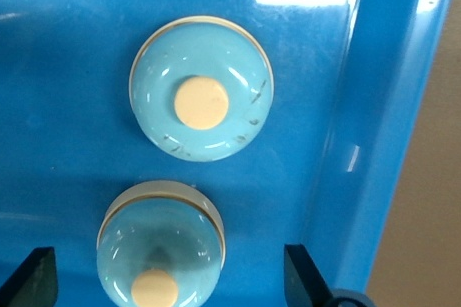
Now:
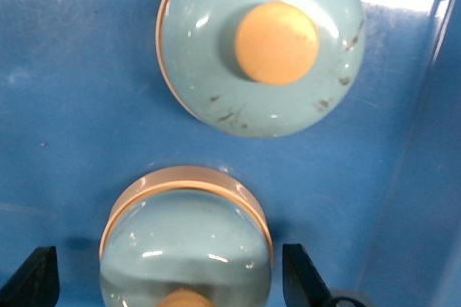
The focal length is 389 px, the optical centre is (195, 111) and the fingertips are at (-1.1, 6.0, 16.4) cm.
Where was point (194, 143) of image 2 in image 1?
[163, 163]
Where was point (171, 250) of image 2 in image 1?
[145, 242]
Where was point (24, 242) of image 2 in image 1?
[41, 241]
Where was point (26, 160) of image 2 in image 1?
[41, 180]
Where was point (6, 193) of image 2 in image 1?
[27, 206]
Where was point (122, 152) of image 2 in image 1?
[111, 171]
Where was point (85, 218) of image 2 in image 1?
[86, 221]
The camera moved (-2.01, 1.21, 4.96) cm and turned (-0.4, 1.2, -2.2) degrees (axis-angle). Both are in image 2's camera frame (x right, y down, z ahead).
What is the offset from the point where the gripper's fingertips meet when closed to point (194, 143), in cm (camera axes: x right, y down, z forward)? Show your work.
In image 1: (163, 163)
Lens distortion: small
With the camera's turn undone = (163, 163) rotated by (0.4, -1.2, 2.2) degrees = (153, 159)
Parallax in x = 153 - 194 = -41 px
Pixels from centre = 153 - 195 = -42 px
Depth = (focal length × move right - pixels from centre × move ahead) / parallax = (389 × (-2.01) - (-42) × 4.96) / (-41) = (-781.89 - (-208.32)) / (-41) = -573.57 / (-41) = 14.0 cm
Right of the camera = (x - centre x) × depth / focal length = (194 - 195) × 14.0 / 389 = 0.0 cm
Down from the camera = (y - centre y) × depth / focal length = (143 - 111) × 14.0 / 389 = 1.2 cm
Offset = (right, down, depth) - fingertips = (0.0, 1.2, 14.0) - (-1.1, 6.0, 16.4) = (1.1, -4.8, -2.4) cm
Between the fingers? no
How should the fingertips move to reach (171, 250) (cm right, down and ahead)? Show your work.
In image 1: (145, 242)
Lens distortion: small
With the camera's turn undone = (145, 242) rotated by (0.4, -1.2, 2.2) degrees = (132, 237)
Parallax in x = 132 - 171 = -39 px
Pixels from centre = 132 - 195 = -63 px
Depth = (focal length × move right - pixels from centre × move ahead) / parallax = (389 × (-2.01) - (-63) × 4.96) / (-39) = (-781.89 - (-312.48)) / (-39) = -469.41 / (-39) = 12.0 cm
Right of the camera = (x - centre x) × depth / focal length = (171 - 195) × 12.0 / 389 = -0.7 cm
Down from the camera = (y - centre y) × depth / focal length = (250 - 111) × 12.0 / 389 = 4.3 cm
Offset = (right, down, depth) - fingertips = (-0.7, 4.3, 12.0) - (-1.1, 6.0, 16.4) = (0.4, -1.7, -4.4) cm
Between the fingers? no
